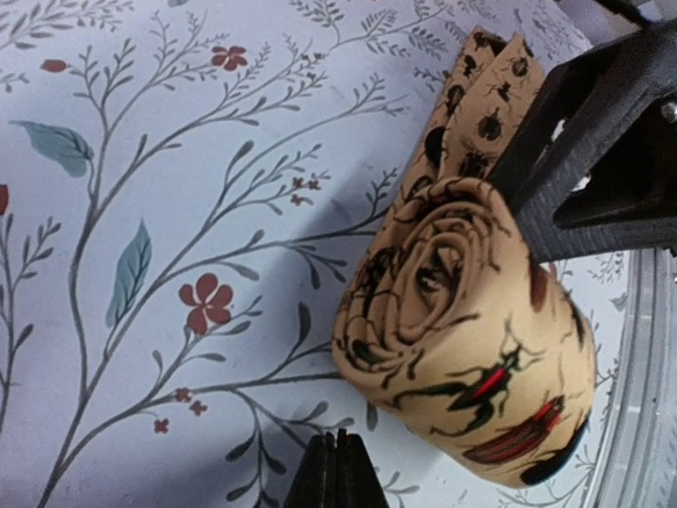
What is the depth value of pixel <172, 194>? Answer in a sentence.

I'd say 10.4 centimetres.

Report the depth value at pixel <246, 433>. Answer in a sentence.

It's 9.3 centimetres away.

From pixel <172, 194>, how far is pixel <433, 340>? Tell me briefly.

Looks like 7.9 centimetres.

How much farther into the scene does pixel <410, 83> lie than pixel <80, 42>? Answer in a sentence.

It's 6.3 centimetres deeper.

